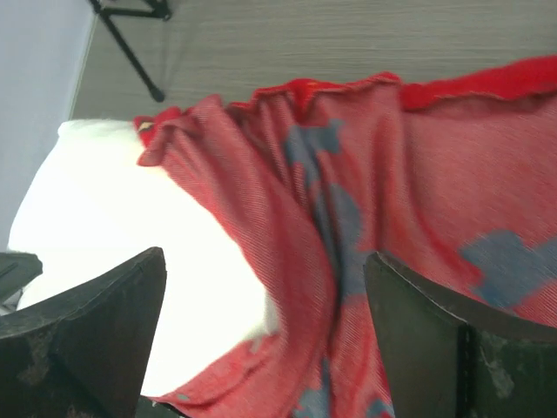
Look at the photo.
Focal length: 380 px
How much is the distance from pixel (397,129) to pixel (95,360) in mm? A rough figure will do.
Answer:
227 millimetres.
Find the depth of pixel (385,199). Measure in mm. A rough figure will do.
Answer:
256 millimetres.
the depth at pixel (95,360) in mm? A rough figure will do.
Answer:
88 millimetres.
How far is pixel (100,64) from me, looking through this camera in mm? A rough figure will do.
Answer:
713 millimetres.
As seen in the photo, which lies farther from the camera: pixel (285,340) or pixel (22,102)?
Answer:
Pixel (22,102).
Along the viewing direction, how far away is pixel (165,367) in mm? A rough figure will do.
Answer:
330 millimetres.
